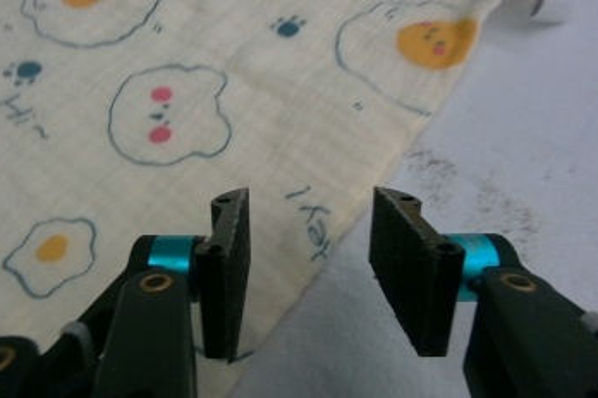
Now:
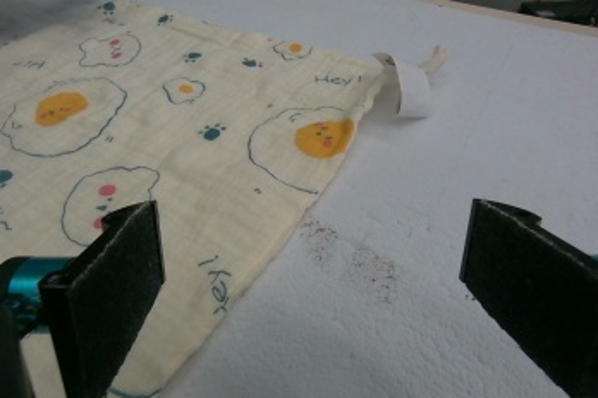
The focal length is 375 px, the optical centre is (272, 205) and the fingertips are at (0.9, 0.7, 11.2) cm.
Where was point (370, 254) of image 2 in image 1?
[499, 198]
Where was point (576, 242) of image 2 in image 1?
out of view
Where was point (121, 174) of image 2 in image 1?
[177, 74]
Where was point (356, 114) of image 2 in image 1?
[480, 12]
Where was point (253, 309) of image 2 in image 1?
[356, 257]
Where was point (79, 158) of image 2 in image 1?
[123, 51]
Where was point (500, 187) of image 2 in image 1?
out of view
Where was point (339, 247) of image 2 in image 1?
[459, 186]
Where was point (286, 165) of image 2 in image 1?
[387, 75]
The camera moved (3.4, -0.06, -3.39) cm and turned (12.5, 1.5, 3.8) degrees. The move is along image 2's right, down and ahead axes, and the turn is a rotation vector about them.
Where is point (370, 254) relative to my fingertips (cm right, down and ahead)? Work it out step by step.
Same point in image 1: (499, 198)
Lens distortion: small
Corrected for the turn = (499, 198) rotated by (-12.5, -1.5, -3.8) degrees = (491, 265)
Parallax in x = 491 - 370 = 121 px
Pixels from centre = 491 - 272 = 219 px
Depth = (focal length × move right - pixels from centre × move ahead) / parallax = (375 × 3.4 - 219 × (-3.39)) / 121 = (1275 - (-742.41)) / 121 = 2017.41 / 121 = 16.7 cm
Right of the camera = (x - centre x) × depth / focal length = (370 - 272) × 16.7 / 375 = 4.4 cm
Down from the camera = (y - centre y) × depth / focal length = (254 - 205) × 16.7 / 375 = 2.2 cm
Offset = (right, down, depth) - fingertips = (4.4, 2.2, 16.7) - (0.9, 0.7, 11.2) = (3.5, 1.5, 5.5) cm
Is that point where the fingertips would close? no
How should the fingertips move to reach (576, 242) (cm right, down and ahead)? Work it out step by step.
Same point in image 1: out of view, so can't triangulate
Estimated depth ≈ 16.5 cm
Right of the camera = (x - centre x) × depth / focal length = (576 - 272) × 16.5 / 375 = 13.4 cm
Down from the camera = (y - centre y) × depth / focal length = (242 - 205) × 16.5 / 375 = 1.6 cm
Offset = (right, down, depth) - fingertips = (13.4, 1.6, 16.5) - (0.9, 0.7, 11.2) = (12.5, 0.9, 5.3) cm
Is that point where the fingertips would close? no
